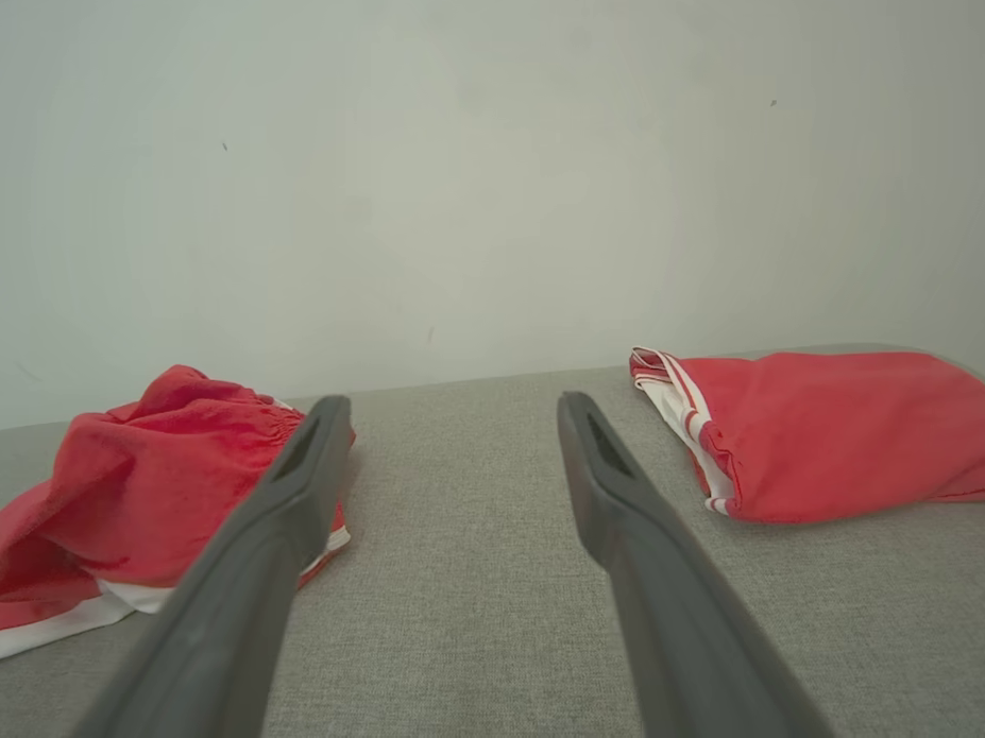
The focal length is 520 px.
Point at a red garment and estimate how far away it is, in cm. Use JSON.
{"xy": [101, 534], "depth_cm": 23.6}
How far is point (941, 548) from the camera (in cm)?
24.1
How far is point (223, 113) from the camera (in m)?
0.57
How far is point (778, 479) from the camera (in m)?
0.26
